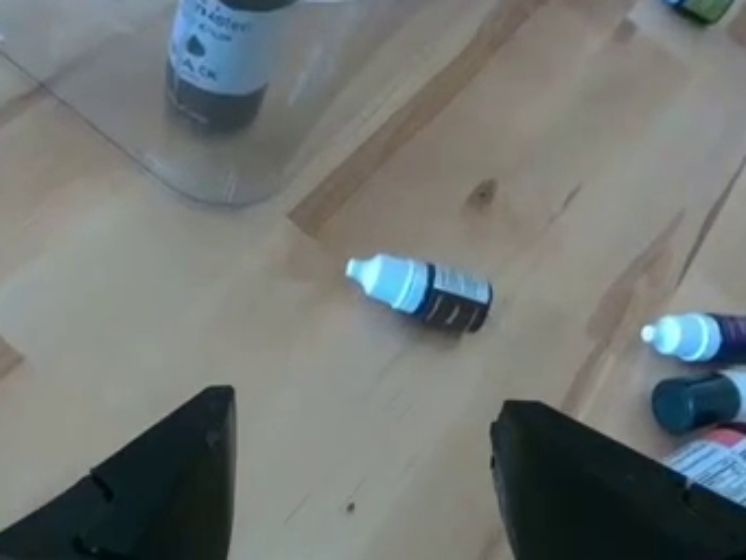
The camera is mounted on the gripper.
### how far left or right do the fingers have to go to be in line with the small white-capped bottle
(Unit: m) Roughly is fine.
For the small white-capped bottle: 0.03 m to the right.

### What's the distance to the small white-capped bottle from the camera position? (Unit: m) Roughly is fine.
It's roughly 0.23 m from the lens.

